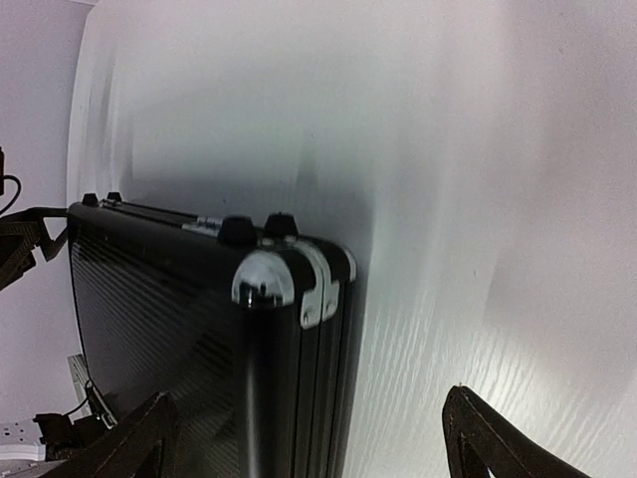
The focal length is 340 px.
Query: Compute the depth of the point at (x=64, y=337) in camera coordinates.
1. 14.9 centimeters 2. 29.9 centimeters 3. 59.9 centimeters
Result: 3. 59.9 centimeters
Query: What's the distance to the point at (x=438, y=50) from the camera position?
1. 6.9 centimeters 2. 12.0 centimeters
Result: 2. 12.0 centimeters
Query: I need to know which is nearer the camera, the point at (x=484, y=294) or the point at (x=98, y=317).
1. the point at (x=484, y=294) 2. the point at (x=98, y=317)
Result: 1. the point at (x=484, y=294)
